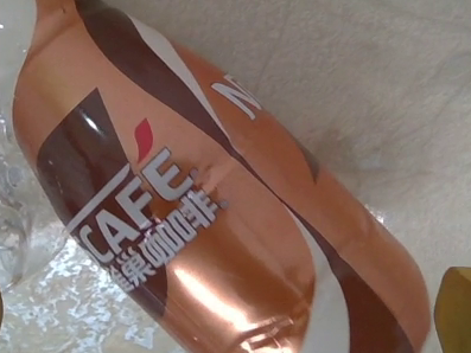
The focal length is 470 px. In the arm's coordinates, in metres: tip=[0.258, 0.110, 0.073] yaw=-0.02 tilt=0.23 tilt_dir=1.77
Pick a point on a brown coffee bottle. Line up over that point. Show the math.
Brown coffee bottle: pixel (195, 196)
Going straight down, the gripper lands at: (217, 286)
Gap right in the picture ≈ -0.005 m
Gap up in the picture ≈ 0.018 m
Picture right, in the arm's axes = (cos(yaw), sin(yaw)) = (cos(-0.02), sin(-0.02)) = (1.000, -0.020)
Picture up, in the arm's axes = (-sin(yaw), cos(yaw)) = (0.020, 1.000)
Move = gap right × picture right + gap up × picture up = -0.005 × (1.000, -0.020) + 0.018 × (0.020, 1.000) = (-0.005, 0.018) m
Goal = tip + move = (0.258, 0.110) + (-0.005, 0.018) = (0.253, 0.128) m
Distance to move = √((-0.005)² + 0.018²) = 0.019 m
Lined up before the move (within 0.02 m)? 0.019 < 0.02, so yes
